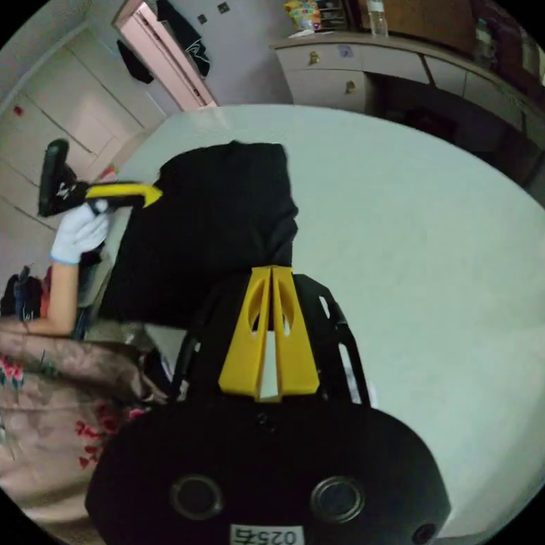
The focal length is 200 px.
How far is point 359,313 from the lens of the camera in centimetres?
16.9

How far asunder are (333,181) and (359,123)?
0.449ft

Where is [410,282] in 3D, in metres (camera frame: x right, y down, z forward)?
(0.132, 0.010, 0.160)

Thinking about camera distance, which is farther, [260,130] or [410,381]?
[260,130]

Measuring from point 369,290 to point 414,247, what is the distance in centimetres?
6.8

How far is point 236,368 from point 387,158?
0.921 ft

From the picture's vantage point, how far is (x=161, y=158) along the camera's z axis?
39.7 cm

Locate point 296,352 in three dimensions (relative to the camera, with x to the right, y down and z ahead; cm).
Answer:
(0.9, 3.0, 7.0)

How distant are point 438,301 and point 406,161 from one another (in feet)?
0.58

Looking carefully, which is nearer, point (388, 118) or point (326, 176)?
point (326, 176)

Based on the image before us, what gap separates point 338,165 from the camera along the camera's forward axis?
0.22 meters

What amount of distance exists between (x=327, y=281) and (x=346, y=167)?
15.1 cm

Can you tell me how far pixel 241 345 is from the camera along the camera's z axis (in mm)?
72

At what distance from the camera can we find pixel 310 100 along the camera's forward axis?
846 millimetres

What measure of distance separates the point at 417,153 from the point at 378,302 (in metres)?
0.21

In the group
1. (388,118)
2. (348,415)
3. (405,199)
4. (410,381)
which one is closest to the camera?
(348,415)

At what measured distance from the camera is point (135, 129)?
2092 millimetres

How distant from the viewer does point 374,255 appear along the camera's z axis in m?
0.18

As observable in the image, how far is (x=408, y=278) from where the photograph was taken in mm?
162

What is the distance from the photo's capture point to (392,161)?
201mm

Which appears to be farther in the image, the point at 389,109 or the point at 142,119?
the point at 142,119

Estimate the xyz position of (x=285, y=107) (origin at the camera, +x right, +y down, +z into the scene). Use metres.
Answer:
(0.026, -0.327, 0.307)

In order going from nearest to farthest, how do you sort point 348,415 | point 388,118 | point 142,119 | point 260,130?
point 348,415, point 260,130, point 388,118, point 142,119
